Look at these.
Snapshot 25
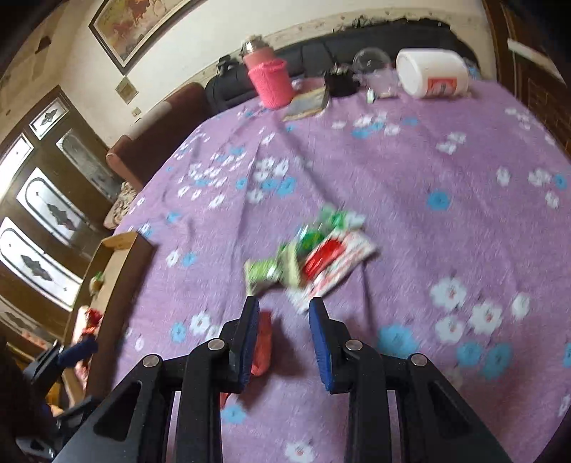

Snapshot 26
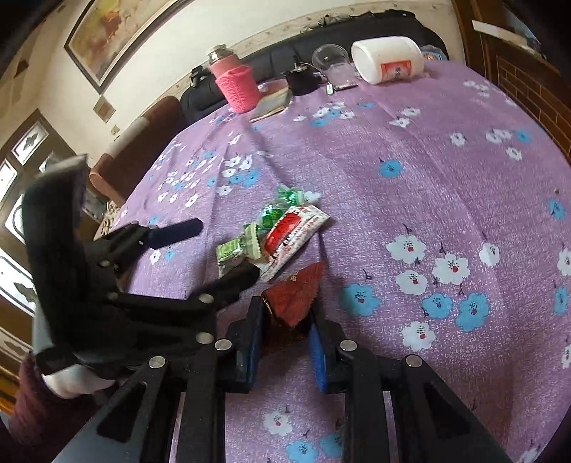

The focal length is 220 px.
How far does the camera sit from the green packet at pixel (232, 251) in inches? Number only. 7.3
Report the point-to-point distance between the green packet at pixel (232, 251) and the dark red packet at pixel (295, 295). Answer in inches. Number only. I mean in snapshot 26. 3.7
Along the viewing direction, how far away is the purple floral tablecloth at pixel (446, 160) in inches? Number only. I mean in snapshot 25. 6.6
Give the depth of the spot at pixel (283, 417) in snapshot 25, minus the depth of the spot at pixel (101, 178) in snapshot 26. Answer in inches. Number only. -34.0
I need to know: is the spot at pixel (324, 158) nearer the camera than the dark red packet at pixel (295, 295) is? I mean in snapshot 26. No.
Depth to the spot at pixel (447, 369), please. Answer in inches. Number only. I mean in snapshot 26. 3.2
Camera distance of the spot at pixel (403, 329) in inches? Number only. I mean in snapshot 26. 4.3
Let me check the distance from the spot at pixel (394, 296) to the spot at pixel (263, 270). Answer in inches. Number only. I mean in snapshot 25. 4.0
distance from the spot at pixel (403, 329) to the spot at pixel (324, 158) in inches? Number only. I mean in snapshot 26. 7.1
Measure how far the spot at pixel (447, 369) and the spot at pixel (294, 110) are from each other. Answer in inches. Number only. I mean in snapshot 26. 15.8
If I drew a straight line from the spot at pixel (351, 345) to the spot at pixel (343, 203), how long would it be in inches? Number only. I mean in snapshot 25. 5.6
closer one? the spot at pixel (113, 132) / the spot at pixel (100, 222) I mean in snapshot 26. spot at pixel (113, 132)
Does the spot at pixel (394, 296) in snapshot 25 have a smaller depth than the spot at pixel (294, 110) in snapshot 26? Yes.
